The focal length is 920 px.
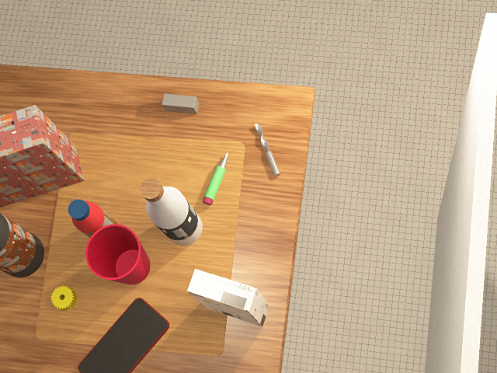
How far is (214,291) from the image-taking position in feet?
4.242

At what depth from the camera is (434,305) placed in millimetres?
1991

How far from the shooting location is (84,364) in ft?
4.746

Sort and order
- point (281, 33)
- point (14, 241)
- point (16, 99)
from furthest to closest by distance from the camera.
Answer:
point (281, 33) → point (16, 99) → point (14, 241)

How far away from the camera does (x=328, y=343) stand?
7.350 feet

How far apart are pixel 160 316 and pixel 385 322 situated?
92.3 cm

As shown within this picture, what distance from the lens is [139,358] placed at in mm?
1437

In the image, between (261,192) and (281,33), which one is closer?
(261,192)

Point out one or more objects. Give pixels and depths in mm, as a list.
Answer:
- block [180,103]: 1526 mm

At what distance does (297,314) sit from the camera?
2.270m

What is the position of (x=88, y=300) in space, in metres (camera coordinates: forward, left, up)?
(1.483, 0.258, -0.183)

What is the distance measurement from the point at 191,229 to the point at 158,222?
0.296ft

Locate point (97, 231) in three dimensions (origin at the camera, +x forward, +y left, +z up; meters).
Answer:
(1.393, 0.228, -0.067)

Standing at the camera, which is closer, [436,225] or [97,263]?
[97,263]

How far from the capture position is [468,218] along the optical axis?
1207mm

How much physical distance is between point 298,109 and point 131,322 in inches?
17.28

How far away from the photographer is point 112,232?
55.72 inches

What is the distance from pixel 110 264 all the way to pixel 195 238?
14.1 cm
